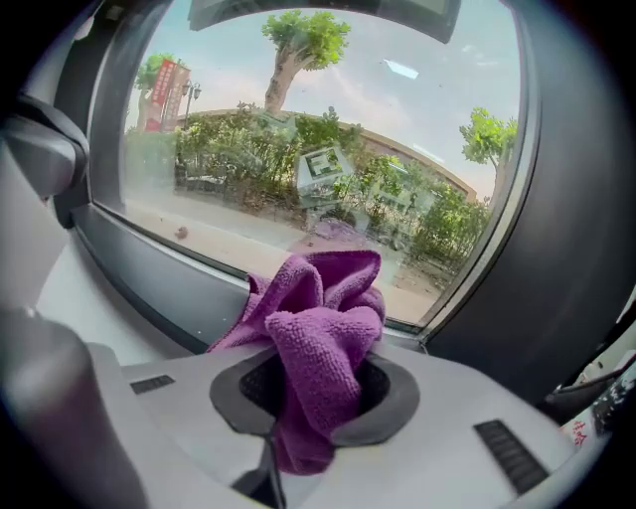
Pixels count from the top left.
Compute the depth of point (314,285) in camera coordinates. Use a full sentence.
Point (314,285) sits 9.0 cm from the camera.
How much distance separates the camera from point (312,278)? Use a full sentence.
The z-distance from the camera to point (312,278) is 8.9 cm.
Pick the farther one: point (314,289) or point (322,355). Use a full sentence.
Of the two, point (314,289) and point (322,355), the farther is point (314,289).
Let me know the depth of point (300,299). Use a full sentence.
Looking through the camera, point (300,299) is about 9.0 cm away.
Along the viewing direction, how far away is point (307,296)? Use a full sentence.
Relative to the camera, point (307,296) sits at a depth of 9.0 cm.
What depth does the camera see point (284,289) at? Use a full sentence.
Seen from the camera, point (284,289) lies at a depth of 8.2 cm.
